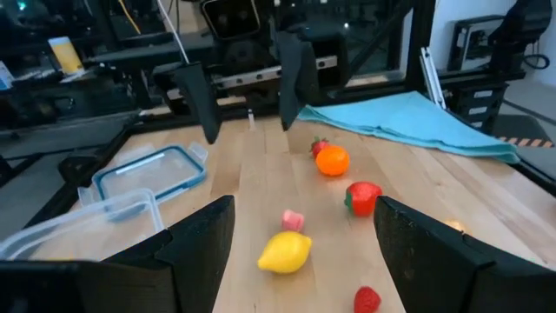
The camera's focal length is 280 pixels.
Does the red strawberry at (367, 298) miss out on being the less distant of it and the orange toy fruit at (333, 156) from the lens?
no
Suppose you list the objects from nearest to farthest relative to the camera. Is the red strawberry at (367, 298) listed later than the orange toy fruit at (333, 156)?
no
As a diptych made by cutting this image in two, which panel omits the red strawberry at (367, 298), left or right?
left
